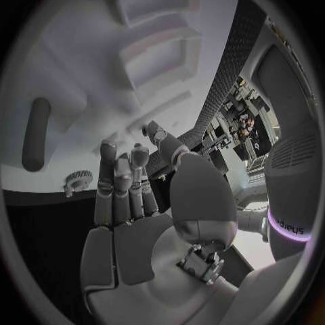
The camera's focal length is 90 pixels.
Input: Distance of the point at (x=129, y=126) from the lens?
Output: 133 mm
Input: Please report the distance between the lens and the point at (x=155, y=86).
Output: 91 mm
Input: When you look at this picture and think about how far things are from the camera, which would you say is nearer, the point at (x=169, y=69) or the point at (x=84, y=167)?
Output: The point at (x=169, y=69)
